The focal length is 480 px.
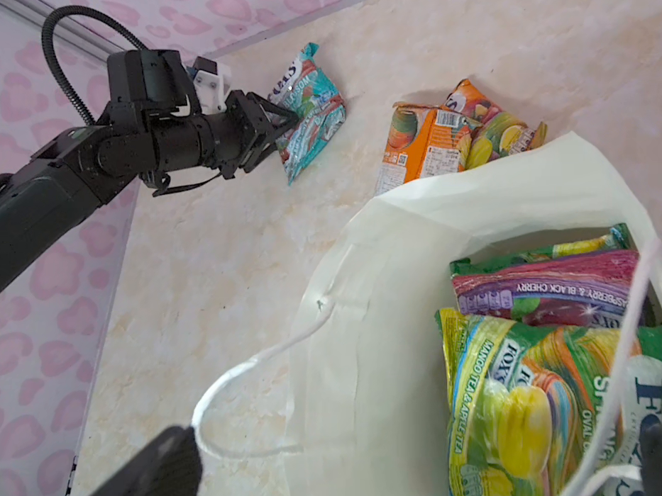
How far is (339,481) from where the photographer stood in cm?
28.6

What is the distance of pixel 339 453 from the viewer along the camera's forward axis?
0.964 ft

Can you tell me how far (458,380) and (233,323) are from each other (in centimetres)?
43.4

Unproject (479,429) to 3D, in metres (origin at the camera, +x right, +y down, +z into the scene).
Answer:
(0.095, 0.105, 0.302)

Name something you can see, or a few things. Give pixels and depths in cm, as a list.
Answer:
- paper bag (386, 343): 33.6 cm
- orange pouch (413, 148): 51.7 cm
- teal snack pouch (310, 114): 66.9 cm

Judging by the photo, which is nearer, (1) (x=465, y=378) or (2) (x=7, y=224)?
(1) (x=465, y=378)

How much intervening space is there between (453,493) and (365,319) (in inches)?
4.61

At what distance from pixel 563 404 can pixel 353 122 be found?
0.450m

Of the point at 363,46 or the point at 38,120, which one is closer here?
the point at 363,46

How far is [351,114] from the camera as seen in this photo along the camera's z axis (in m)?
0.644

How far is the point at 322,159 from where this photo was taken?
659 mm

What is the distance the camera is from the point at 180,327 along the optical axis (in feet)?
2.489

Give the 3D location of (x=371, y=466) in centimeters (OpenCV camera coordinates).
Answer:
(2.8, 12.2, 30.7)

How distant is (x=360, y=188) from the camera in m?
0.606

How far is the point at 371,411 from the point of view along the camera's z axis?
322 mm

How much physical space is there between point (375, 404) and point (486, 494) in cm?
8.7

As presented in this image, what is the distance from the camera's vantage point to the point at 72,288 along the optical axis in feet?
3.028

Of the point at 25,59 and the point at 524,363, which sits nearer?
the point at 524,363
